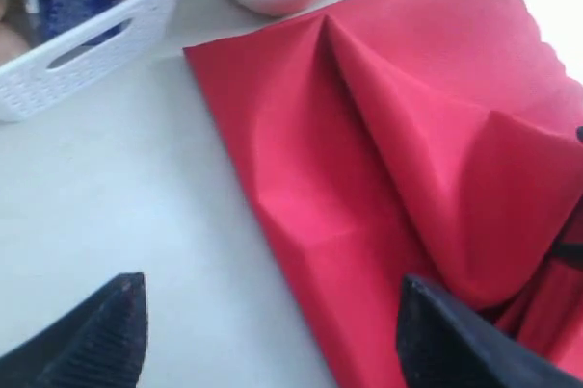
### As the gripper's camera sees it, which way, up or down, to aim at the white basket @ column 20, row 88?
A) up
B) down
A)

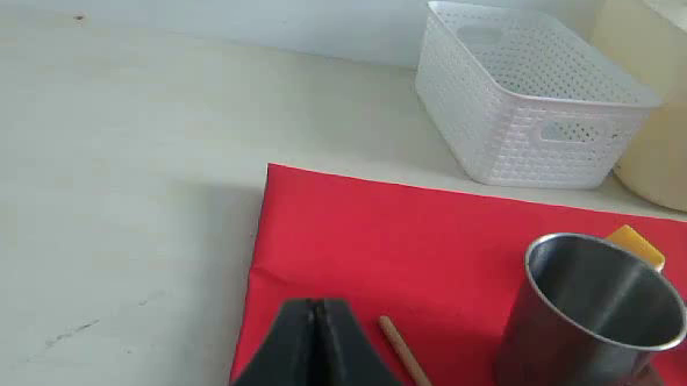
### As the gripper's camera sees it, which way, up or down, to aim at the chopstick @ column 422, row 379?
A) up
B) down
B)

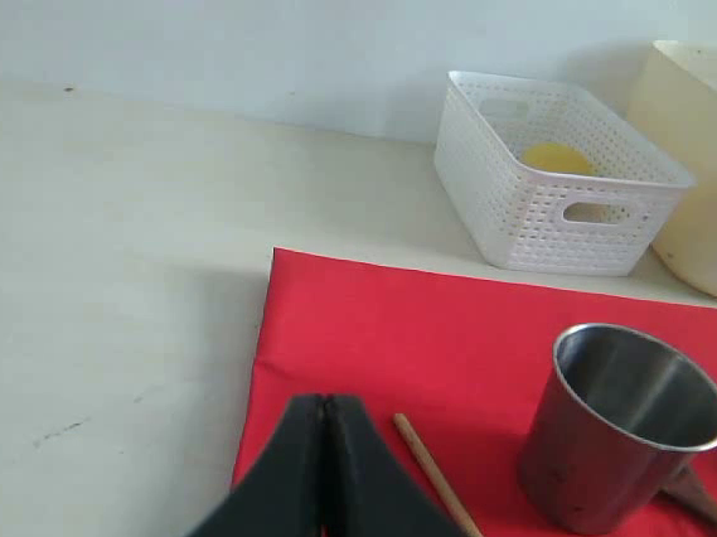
### As the gripper's camera sees it, which way, up or down, to aim at the chopstick @ column 435, row 475?
A) up
B) down
B)

